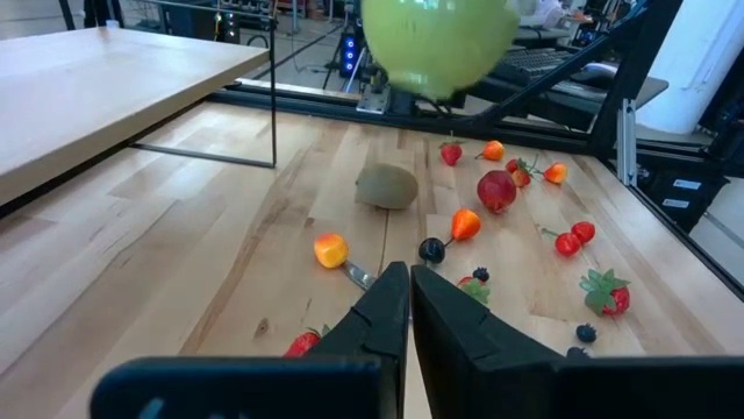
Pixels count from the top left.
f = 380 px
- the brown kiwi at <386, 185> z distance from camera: 423 mm
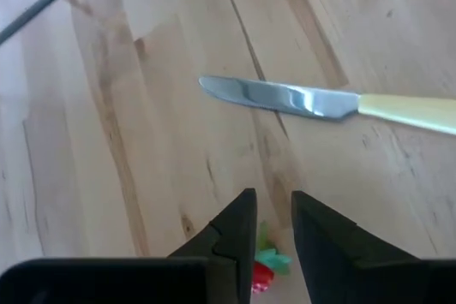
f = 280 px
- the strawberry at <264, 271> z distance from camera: 139 mm
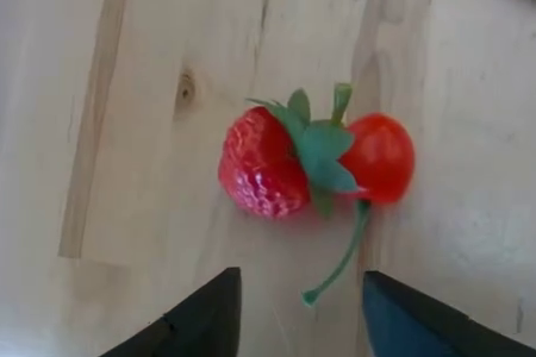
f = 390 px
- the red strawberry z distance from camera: 103 mm
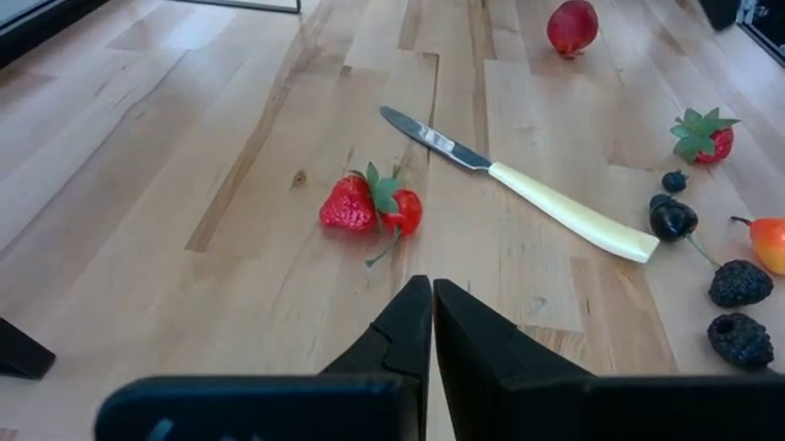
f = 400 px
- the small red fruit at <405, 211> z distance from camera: 225 mm
